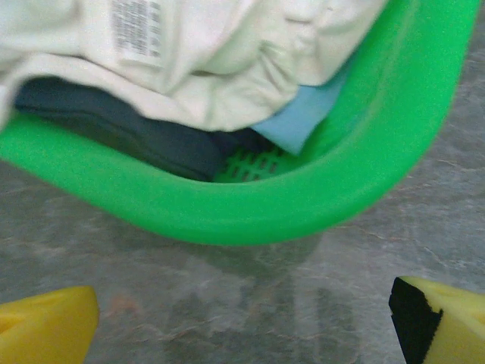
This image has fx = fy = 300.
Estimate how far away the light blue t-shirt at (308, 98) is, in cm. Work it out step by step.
True size ~ 2.4 cm
Opposite edges: (299, 87), (324, 118)
Size in pixels = sqrt((324 - 299)**2 + (118 - 87)**2) = 40 px
Depth = focal length * true size / size in pixels = 300 * 2.4 / 40 = 18.0 cm
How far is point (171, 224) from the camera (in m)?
0.077
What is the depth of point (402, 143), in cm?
7.6
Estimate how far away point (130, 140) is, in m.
0.098
